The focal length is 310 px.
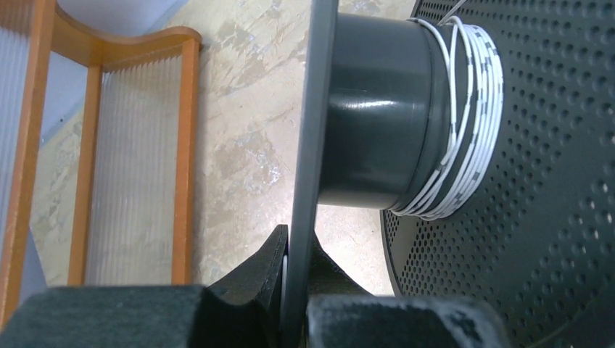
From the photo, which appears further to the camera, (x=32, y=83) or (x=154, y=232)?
(x=154, y=232)

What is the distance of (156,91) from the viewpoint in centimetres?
42.2

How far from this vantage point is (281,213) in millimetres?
337

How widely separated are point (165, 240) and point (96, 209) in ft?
0.42

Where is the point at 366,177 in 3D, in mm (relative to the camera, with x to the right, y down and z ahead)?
(20, 0, 112)

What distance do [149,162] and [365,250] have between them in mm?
301

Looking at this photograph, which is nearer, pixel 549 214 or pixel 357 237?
pixel 549 214

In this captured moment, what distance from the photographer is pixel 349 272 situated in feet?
0.99

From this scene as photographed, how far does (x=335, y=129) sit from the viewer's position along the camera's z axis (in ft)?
0.34

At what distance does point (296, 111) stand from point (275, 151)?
50mm

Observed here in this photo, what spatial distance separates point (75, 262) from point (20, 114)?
0.757ft

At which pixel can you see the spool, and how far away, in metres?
(370, 108), 0.103 metres

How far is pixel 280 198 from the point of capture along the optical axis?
0.34m

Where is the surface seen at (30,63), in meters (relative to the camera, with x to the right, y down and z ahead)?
(-0.236, -0.095, 0.258)

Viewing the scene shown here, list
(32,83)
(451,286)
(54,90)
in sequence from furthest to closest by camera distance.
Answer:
(54,90)
(32,83)
(451,286)

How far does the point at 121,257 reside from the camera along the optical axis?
401 millimetres

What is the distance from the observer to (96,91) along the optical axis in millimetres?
436

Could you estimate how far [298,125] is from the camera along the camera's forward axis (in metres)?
0.35
